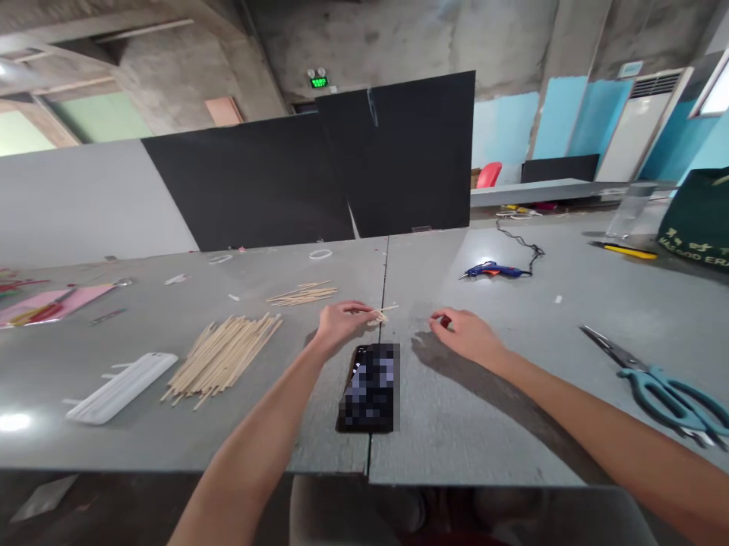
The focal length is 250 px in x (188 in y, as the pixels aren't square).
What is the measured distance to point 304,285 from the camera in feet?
2.499

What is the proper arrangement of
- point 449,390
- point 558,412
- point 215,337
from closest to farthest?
point 558,412
point 449,390
point 215,337

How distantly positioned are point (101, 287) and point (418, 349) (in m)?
1.232

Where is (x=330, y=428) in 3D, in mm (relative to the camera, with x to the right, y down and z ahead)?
(-47, 291, 358)

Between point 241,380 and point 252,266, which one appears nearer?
point 241,380

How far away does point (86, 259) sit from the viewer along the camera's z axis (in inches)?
57.93

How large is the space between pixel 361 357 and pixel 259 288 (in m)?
0.482

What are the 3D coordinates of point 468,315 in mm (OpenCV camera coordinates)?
(169, 92, 388)

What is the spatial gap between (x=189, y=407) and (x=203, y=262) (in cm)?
83.4

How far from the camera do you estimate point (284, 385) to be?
1.164 feet

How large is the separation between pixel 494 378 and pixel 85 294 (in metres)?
1.343

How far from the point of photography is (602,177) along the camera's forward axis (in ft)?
11.070

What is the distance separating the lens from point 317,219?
1008mm

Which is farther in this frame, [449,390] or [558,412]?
[449,390]

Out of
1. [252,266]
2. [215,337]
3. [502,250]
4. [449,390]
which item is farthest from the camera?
[252,266]

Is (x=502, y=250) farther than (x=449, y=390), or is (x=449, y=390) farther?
(x=502, y=250)

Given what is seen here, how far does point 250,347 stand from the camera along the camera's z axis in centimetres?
53.6

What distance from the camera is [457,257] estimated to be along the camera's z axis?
2.461 feet

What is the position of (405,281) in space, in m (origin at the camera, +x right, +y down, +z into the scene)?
(0.116, 0.030, 0.676)

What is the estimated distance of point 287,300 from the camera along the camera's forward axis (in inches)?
27.67

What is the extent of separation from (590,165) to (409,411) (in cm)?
523.6

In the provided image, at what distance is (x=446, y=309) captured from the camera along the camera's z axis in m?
0.432

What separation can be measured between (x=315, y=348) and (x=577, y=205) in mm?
1296
